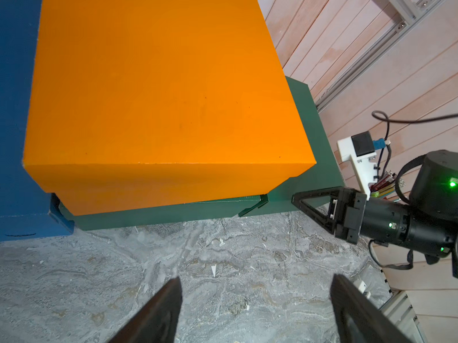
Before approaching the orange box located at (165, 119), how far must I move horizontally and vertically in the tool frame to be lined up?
77 millimeters left and 54 millimeters up.
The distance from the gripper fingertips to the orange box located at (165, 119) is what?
137 millimeters.
